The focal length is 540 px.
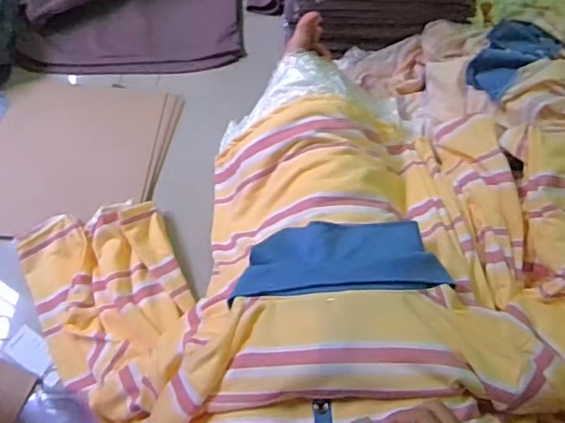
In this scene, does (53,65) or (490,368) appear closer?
(490,368)

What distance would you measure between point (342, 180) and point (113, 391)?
36.2 centimetres

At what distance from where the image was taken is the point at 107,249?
722 millimetres

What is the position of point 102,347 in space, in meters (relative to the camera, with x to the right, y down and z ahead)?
(-0.223, 0.169, 0.680)

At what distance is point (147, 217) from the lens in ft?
2.452

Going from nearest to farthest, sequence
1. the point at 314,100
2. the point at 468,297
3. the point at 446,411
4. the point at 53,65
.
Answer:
the point at 446,411
the point at 468,297
the point at 314,100
the point at 53,65

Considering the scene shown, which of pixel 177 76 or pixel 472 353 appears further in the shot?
pixel 177 76

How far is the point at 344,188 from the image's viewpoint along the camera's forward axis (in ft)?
2.065

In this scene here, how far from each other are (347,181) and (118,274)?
1.062 ft

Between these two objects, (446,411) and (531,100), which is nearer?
(446,411)

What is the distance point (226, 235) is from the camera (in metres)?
0.741

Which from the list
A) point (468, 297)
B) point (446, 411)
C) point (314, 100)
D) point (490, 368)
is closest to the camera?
point (446, 411)

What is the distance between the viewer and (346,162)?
0.644 meters

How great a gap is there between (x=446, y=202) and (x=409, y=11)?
33.6cm

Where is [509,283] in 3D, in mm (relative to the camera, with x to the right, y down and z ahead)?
(262, 84, 614)

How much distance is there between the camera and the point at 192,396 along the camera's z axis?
543mm

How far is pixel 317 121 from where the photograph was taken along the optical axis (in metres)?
0.672

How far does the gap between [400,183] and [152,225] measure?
0.339 meters

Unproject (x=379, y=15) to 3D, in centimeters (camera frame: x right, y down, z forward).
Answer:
(15.1, -30.3, 83.6)

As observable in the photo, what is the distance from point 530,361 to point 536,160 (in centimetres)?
24.6

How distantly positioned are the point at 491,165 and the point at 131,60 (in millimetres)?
604

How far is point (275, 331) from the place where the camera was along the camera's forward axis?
552mm

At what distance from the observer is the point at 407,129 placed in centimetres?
79.7
